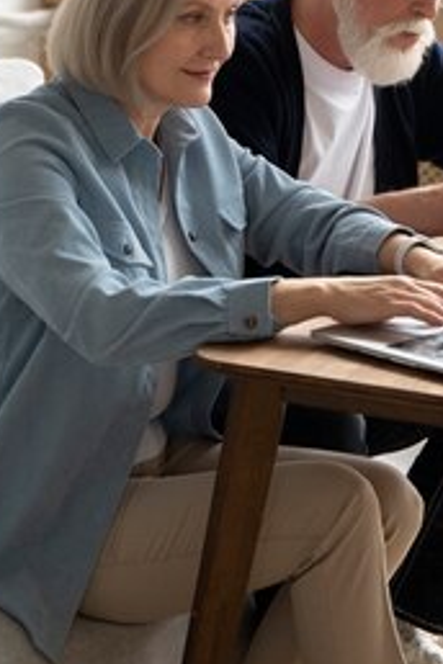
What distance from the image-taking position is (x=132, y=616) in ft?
6.97

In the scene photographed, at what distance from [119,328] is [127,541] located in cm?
27

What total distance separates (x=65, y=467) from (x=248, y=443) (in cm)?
21

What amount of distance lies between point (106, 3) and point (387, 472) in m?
0.57

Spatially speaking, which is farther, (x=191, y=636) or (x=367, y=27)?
(x=367, y=27)

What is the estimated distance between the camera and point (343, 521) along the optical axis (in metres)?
2.04

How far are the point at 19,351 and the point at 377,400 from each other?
1.31ft

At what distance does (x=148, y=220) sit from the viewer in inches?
83.5

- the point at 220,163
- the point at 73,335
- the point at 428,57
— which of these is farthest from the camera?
the point at 428,57

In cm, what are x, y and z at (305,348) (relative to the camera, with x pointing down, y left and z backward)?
(2, -8, -191)

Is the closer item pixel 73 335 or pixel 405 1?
pixel 73 335

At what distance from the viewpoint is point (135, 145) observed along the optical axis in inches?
81.9

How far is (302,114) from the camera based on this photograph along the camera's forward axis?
8.41 ft

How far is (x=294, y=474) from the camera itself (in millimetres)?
2071

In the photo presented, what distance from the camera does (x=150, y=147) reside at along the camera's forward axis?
83.1 inches

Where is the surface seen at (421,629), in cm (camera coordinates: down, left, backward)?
(37, -25, -261)

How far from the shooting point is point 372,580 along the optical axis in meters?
2.05

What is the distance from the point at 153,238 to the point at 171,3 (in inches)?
9.7

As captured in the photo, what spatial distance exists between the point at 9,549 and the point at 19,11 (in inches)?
105

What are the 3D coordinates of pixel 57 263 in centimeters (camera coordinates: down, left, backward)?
(-6, 15, -191)

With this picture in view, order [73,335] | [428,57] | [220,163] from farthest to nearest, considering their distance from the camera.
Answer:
[428,57] → [220,163] → [73,335]

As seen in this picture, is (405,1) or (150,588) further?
(405,1)

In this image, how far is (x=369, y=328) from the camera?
1969 millimetres
